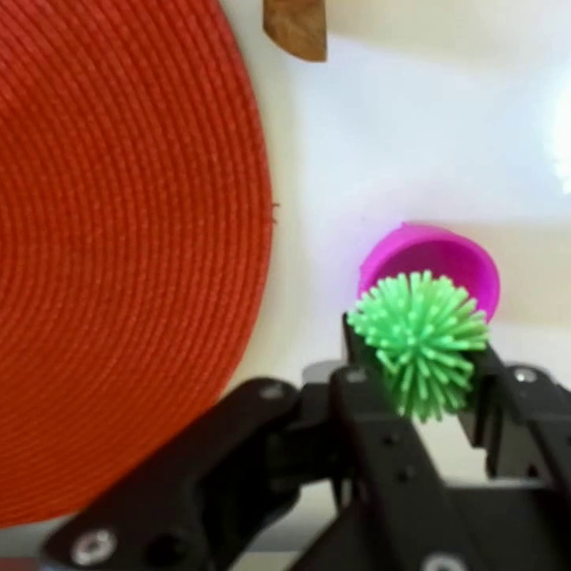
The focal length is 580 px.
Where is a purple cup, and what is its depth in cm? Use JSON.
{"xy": [458, 265], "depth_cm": 25.1}
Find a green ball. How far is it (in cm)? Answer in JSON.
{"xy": [423, 340], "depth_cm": 14.2}
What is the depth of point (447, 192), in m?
0.260
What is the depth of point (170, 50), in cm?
22.3
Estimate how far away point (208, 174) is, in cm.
24.5
